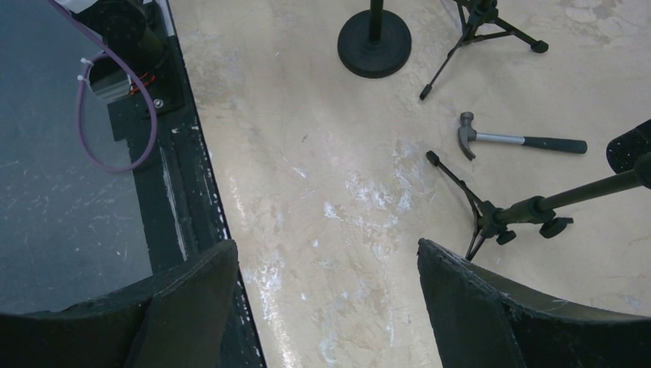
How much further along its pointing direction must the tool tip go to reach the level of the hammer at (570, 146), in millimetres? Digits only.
256
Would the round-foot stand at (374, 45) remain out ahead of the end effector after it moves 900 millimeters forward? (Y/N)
N
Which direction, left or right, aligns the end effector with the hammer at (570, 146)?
right
